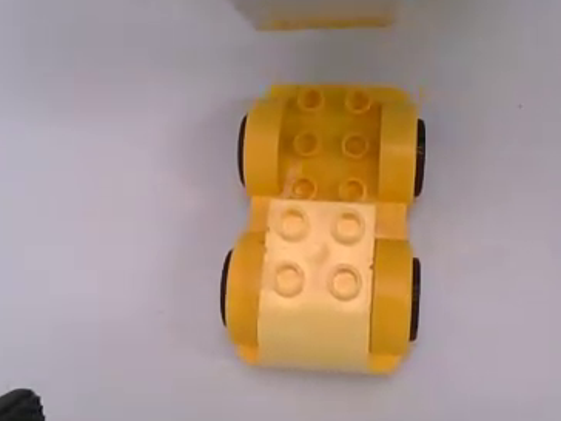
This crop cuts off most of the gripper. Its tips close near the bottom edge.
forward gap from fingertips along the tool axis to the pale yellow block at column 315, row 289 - 0.07 meters
